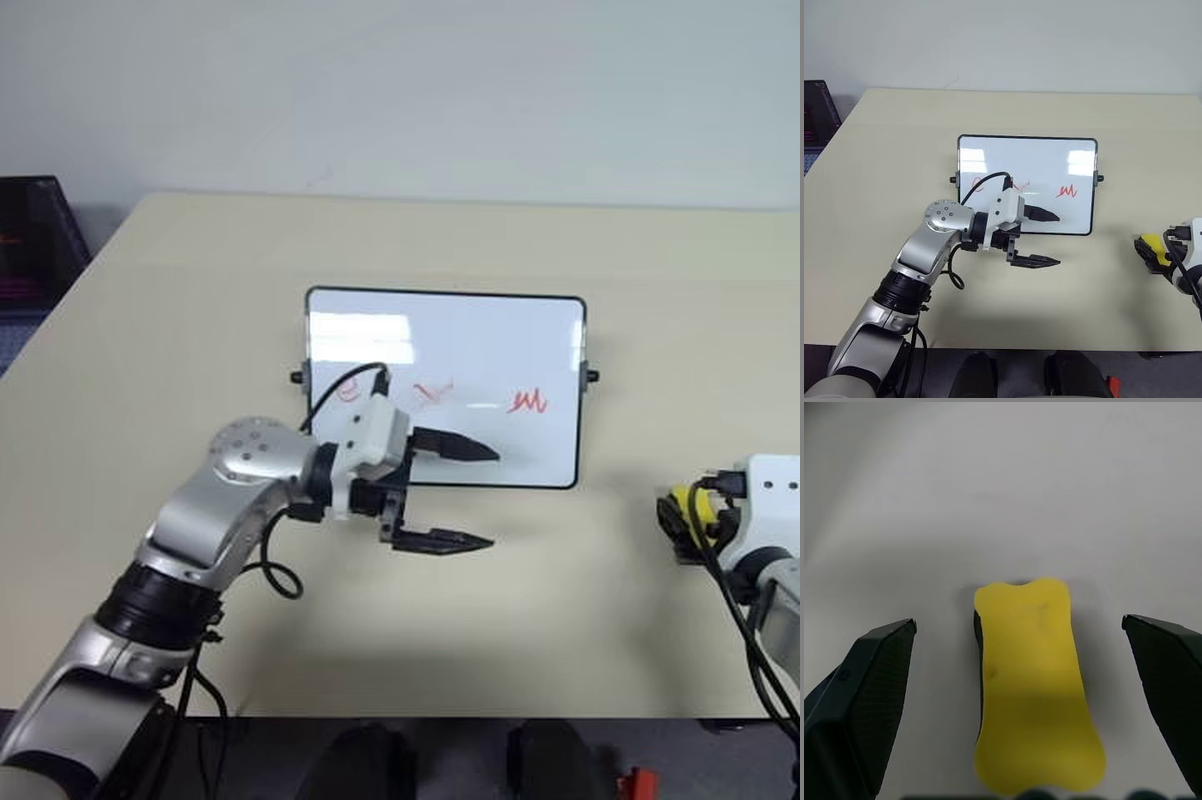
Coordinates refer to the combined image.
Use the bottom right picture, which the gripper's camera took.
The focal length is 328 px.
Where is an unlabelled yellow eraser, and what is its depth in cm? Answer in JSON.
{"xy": [1035, 684], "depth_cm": 11.0}
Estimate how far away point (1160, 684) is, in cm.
8.4
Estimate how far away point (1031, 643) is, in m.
0.116
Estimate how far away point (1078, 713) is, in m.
0.105
